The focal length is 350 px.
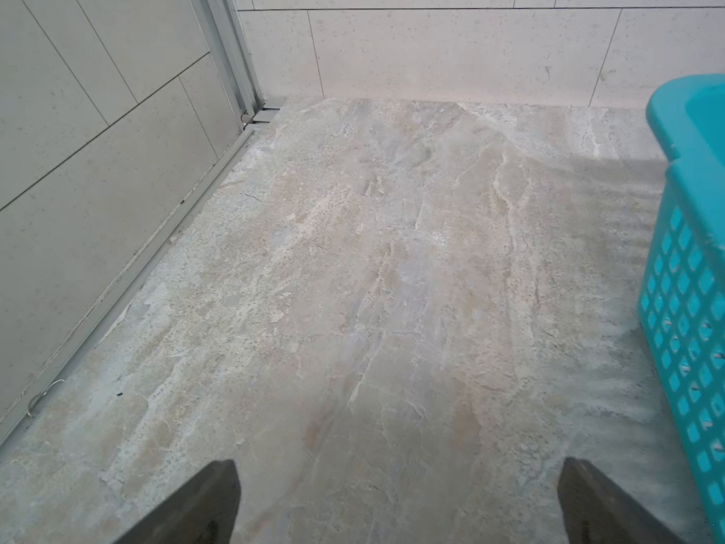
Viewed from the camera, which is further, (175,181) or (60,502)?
(175,181)

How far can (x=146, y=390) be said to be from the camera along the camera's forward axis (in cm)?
20.9

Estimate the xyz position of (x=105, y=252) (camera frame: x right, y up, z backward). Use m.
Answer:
(-0.198, 0.015, -0.302)

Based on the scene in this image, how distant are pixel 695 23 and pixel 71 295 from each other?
56.1cm

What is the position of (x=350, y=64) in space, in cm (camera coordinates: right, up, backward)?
(-1.2, 22.9, -40.9)

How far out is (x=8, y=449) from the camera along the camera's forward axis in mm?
210

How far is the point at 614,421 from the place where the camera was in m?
0.151

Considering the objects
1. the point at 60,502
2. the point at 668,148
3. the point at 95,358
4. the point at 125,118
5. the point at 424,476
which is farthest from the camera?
the point at 125,118

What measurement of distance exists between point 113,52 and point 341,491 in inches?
13.51

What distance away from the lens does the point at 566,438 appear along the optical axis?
152 mm

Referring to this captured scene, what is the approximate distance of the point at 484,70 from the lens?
0.360 meters

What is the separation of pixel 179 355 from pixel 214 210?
0.132 meters

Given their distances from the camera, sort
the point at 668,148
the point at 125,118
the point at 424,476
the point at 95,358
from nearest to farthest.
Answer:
the point at 668,148 < the point at 424,476 < the point at 95,358 < the point at 125,118

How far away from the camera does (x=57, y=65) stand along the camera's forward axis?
267 mm

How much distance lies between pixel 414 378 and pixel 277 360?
0.254 ft

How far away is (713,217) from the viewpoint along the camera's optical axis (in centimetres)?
9.6

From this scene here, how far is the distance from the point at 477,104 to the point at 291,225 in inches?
9.24

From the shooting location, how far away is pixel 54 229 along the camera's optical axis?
272 millimetres

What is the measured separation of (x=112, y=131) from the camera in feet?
0.991

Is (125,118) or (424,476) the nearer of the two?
(424,476)

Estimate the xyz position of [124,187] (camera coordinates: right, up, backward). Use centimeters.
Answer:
(-19.2, 6.6, -31.3)

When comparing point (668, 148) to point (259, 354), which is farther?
point (259, 354)

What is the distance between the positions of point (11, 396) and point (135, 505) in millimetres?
140
